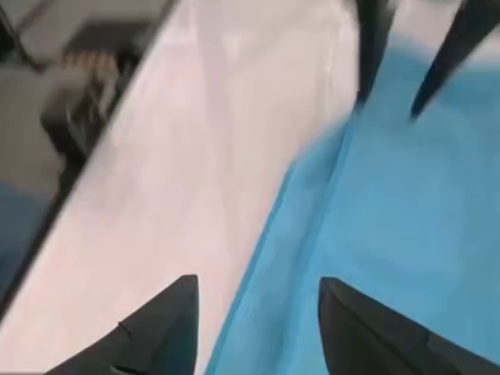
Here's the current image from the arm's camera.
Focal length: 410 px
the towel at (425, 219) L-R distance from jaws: 12 cm to the right
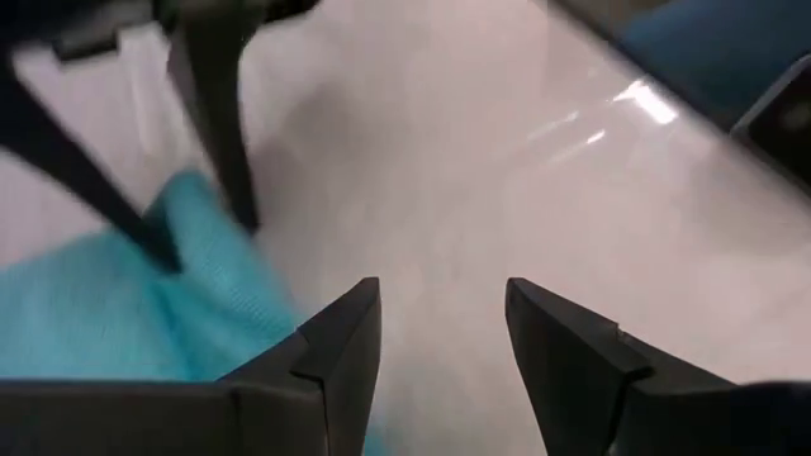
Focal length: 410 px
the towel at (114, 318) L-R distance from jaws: 12 cm to the left
